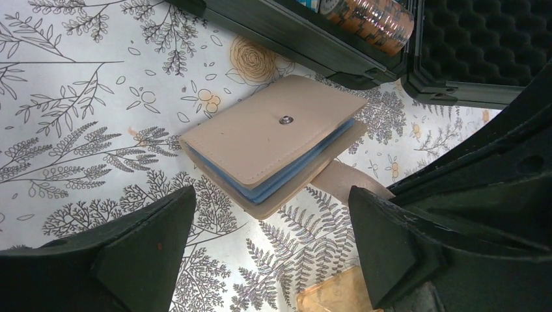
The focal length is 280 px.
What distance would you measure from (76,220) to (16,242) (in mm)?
26

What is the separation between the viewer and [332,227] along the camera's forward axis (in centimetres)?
24.9

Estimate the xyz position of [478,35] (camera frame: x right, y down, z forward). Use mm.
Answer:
(184, -114, 254)

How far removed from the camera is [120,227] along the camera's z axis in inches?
3.47

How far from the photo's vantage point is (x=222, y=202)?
0.197 m

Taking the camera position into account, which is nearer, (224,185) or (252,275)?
(224,185)

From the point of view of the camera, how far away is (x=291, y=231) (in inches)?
8.90

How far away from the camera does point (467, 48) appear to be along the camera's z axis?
0.830 ft

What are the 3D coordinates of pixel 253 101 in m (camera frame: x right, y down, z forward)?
(-0.017, -0.040, 0.195)

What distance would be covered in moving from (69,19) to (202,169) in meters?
0.113

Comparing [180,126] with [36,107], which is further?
[180,126]

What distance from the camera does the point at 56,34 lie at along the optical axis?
6.02 inches

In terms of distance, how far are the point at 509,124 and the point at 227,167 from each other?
131mm

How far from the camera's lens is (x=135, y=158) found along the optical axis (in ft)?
0.557

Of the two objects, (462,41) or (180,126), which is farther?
(462,41)

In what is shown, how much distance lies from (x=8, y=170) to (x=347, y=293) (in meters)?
0.257

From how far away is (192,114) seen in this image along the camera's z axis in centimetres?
18.9
